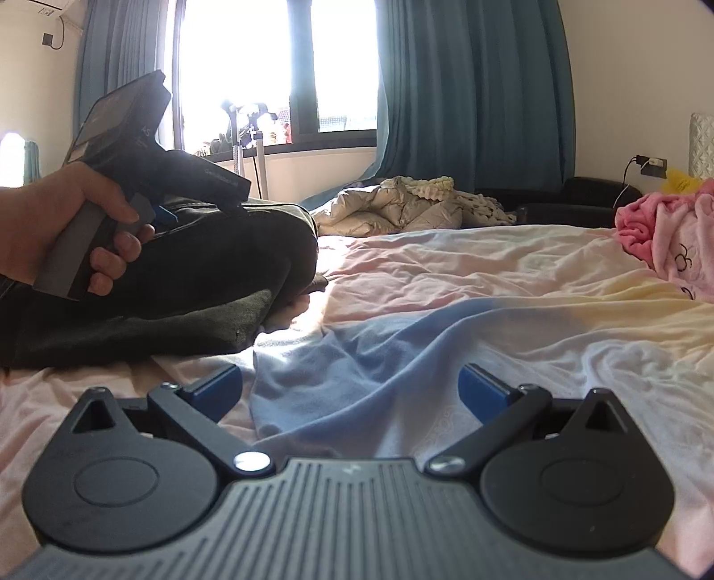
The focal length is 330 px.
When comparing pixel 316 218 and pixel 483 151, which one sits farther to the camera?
pixel 483 151

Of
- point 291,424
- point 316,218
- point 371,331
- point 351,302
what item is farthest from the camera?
point 316,218

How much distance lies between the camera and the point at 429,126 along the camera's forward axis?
1.508 metres

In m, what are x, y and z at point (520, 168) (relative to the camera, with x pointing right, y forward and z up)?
(0.953, 1.595, 0.661)

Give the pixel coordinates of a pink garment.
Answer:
(670,228)

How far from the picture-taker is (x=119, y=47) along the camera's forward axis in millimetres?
1272

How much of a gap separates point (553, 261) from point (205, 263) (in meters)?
0.504

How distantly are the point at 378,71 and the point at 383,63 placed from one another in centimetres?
5.4

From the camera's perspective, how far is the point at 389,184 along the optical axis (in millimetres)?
1205

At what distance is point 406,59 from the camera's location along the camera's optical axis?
136.5 cm

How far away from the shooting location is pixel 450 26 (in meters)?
1.293

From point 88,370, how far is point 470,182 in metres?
1.726

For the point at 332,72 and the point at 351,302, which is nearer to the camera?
the point at 351,302

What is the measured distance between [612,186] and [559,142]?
0.540 m

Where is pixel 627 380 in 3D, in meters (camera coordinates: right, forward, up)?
(0.238, 0.202, -0.080)

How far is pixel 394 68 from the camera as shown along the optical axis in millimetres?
1389

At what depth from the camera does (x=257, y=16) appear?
1.480 meters

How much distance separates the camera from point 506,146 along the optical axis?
154.9cm
